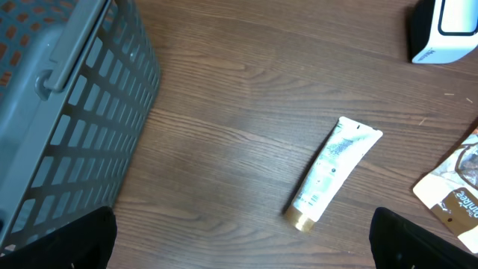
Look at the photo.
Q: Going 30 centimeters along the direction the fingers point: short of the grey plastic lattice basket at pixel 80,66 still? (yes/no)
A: No
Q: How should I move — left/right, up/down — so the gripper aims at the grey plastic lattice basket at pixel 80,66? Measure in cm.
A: 13 centimeters to the left and 4 centimeters up
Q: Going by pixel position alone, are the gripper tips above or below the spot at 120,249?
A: Above
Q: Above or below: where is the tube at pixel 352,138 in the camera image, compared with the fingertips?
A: Above
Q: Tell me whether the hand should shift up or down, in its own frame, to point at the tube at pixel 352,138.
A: Down
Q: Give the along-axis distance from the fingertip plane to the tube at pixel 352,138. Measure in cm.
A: 29 centimeters
